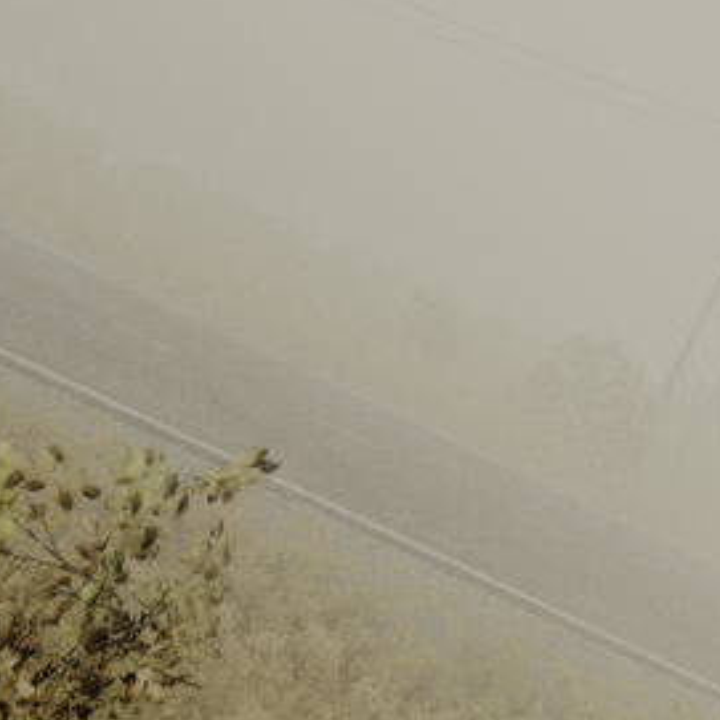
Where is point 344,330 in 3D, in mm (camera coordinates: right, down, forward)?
(-386, -1093, 30087)

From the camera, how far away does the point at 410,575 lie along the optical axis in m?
15.1

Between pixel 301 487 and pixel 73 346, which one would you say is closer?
pixel 301 487

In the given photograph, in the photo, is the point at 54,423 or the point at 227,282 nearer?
the point at 54,423

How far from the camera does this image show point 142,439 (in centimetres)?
1582

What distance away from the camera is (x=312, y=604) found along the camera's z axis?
12.5 m

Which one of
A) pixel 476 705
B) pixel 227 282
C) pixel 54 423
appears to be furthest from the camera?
pixel 227 282

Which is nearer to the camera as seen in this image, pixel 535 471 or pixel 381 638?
pixel 381 638

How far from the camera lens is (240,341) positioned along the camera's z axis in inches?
914

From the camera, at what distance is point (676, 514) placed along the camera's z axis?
24985 mm

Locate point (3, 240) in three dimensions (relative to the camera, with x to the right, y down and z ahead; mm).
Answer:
(-8720, -3085, 22609)

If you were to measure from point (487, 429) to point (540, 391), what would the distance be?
3.50 m

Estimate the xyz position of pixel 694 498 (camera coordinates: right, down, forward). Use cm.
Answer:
(1149, 469, 2806)

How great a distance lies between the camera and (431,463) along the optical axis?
20060 mm

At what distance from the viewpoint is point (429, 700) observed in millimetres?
11675

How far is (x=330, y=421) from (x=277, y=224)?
18.1m

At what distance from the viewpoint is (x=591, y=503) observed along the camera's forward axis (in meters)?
23.0

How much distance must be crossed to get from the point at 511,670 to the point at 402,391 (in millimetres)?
14076

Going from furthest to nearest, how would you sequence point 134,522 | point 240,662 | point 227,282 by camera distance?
1. point 227,282
2. point 240,662
3. point 134,522

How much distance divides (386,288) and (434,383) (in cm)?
1263
